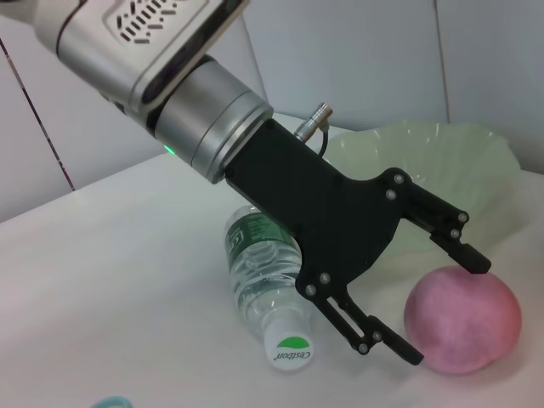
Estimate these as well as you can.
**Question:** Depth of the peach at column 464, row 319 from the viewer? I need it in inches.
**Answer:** 11.6 inches

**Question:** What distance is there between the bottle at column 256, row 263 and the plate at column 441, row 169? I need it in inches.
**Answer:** 9.5 inches

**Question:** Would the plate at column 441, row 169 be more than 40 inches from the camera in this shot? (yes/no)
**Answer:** no

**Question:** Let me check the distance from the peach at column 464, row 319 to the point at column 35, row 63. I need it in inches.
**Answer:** 28.1 inches

